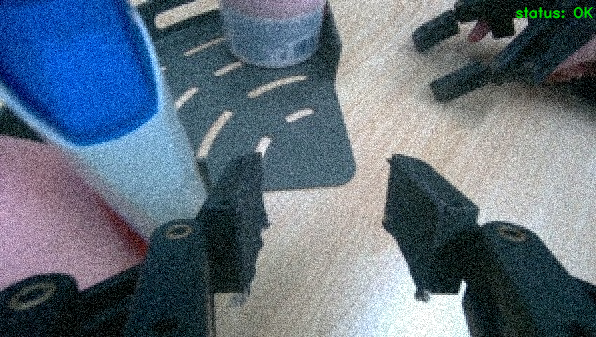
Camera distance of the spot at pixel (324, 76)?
273 millimeters

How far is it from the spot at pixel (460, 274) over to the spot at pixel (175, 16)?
338 millimeters

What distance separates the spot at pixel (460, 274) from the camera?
78 millimeters

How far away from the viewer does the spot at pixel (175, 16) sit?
309 millimeters

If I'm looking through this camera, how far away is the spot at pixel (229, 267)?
77 millimeters

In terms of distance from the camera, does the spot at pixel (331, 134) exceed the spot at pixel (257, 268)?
yes

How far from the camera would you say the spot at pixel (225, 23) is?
255 millimeters

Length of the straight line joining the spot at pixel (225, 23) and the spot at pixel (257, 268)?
200 millimeters

